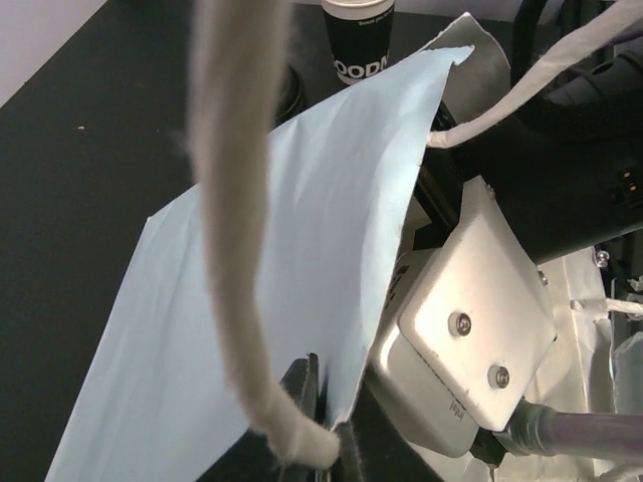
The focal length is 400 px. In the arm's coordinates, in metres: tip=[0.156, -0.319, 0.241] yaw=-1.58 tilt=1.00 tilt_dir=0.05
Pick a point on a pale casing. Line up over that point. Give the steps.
Pale casing: pixel (472, 301)
Spot straight below the gripper: (324, 380)
Gap right in the image: about 0.037 m
Gap up in the image: about 0.016 m
Image right, in the arm's axes = (cos(yaw), sin(yaw)) = (cos(-1.58), sin(-1.58)) = (-0.009, -1.000)
Image up, in the arm's axes = (-sin(yaw), cos(yaw)) = (1.000, -0.009)
Move = gap right * image right + gap up * image up = 0.037 * (-0.009, -1.000) + 0.016 * (1.000, -0.009) = (0.016, -0.037) m
Target = tip + move = (0.156, -0.319) + (0.016, -0.037) = (0.172, -0.356) m
Distance to move = sqrt(0.016^2 + (-0.037)^2) = 0.040 m
Lined up before the move (within 0.02 m)? 0.040 >= 0.02, so no
